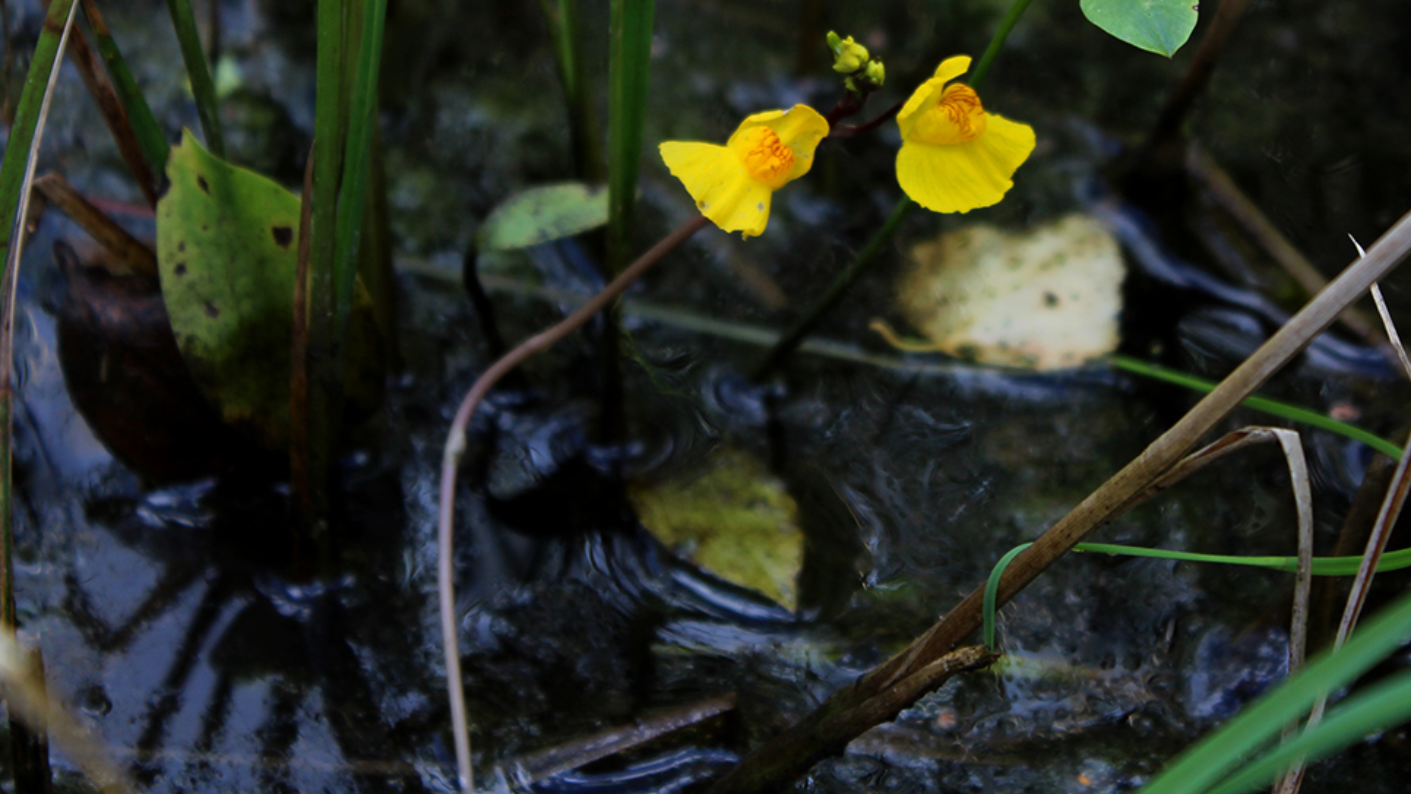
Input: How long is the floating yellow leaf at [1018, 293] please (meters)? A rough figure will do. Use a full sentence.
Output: Measured along its longest side, the floating yellow leaf at [1018, 293] is about 0.03 m.
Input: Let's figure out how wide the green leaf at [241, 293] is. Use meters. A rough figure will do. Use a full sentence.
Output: The real width of the green leaf at [241, 293] is roughly 0.02 m.
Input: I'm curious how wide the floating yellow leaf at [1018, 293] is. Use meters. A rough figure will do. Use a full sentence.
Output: Width-wise, the floating yellow leaf at [1018, 293] comes in at 0.02 m.
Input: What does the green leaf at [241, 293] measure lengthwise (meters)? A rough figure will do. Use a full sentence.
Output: Taking its longest dimension, the green leaf at [241, 293] measures about 0.04 m.
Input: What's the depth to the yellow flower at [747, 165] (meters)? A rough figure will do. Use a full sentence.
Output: In this image, the depth of the yellow flower at [747, 165] is roughly 0.18 m.
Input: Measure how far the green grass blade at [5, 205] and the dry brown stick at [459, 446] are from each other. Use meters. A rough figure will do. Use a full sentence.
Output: The Euclidean distance from the green grass blade at [5, 205] to the dry brown stick at [459, 446] measures 0.05 m.
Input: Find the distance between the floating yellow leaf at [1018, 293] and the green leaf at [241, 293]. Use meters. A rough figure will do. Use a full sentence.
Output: The distance separating the floating yellow leaf at [1018, 293] and the green leaf at [241, 293] is roughly 0.11 m.
